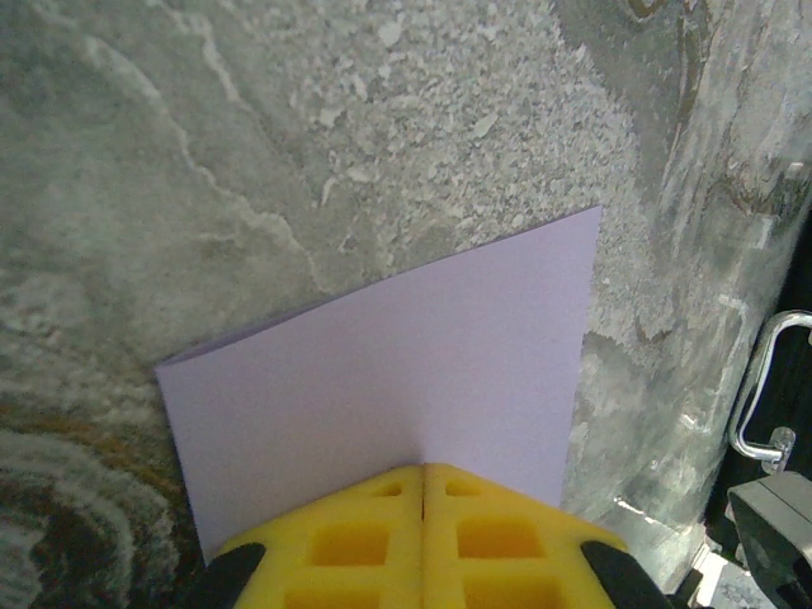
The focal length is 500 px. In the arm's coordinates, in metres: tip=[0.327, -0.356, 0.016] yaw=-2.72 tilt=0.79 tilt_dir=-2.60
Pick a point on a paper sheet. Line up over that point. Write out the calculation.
Paper sheet: at (393, 369)
Spot straight below the gripper: (414, 489)
Error right in the image ≈ -0.005 m
Error up in the image ≈ 0.028 m
Image right, in the arm's axes = (cos(yaw), sin(yaw)) = (cos(-2.72), sin(-2.72)) = (-0.912, -0.409)
Image up, in the arm's axes = (-sin(yaw), cos(yaw)) = (0.409, -0.912)
Move = error right * image right + error up * image up = -0.005 * (-0.912, -0.409) + 0.028 * (0.409, -0.912) = (0.016, -0.023) m
Goal = tip + move = (0.327, -0.356) + (0.016, -0.023) = (0.343, -0.379) m
Distance to move = sqrt(0.016^2 + (-0.023)^2) = 0.028 m
Lined up to begin with (within 0.02 m)? 0.028 >= 0.02, so no
